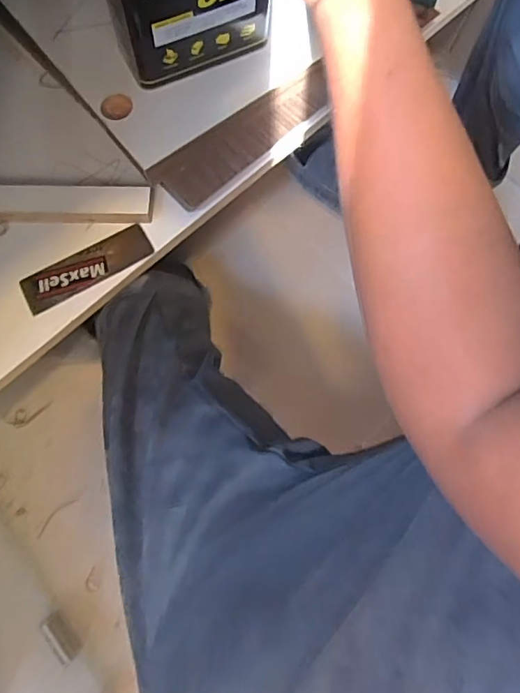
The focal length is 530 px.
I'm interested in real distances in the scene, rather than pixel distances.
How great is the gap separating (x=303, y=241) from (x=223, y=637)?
1.588 ft

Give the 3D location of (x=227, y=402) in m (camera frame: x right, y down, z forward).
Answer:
(-0.025, 0.035, 0.421)

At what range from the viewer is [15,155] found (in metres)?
0.558

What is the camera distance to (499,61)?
0.468m

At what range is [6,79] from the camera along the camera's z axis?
0.581 meters

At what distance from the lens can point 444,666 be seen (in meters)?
0.275

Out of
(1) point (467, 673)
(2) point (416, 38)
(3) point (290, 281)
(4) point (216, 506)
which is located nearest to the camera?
(2) point (416, 38)

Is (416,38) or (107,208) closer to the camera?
(416,38)

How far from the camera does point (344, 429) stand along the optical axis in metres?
0.614

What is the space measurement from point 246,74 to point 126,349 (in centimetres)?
33.7

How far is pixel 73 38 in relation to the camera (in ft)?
1.845

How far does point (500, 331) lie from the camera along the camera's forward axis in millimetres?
229

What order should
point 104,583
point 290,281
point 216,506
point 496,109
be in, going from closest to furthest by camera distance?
point 216,506, point 496,109, point 104,583, point 290,281

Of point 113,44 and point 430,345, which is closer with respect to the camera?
point 430,345

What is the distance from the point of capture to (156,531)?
359mm

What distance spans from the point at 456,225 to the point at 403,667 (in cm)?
19.6

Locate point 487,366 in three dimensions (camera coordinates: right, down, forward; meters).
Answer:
(0.095, 0.005, 0.228)

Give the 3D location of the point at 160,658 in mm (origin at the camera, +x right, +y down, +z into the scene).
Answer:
(-51, 151, 318)

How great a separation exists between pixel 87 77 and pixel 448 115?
1.578 feet

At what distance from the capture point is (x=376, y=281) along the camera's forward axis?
0.243m

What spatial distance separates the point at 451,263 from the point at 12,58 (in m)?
0.613

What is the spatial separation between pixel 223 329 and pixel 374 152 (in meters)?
0.431

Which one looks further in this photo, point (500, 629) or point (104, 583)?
point (104, 583)
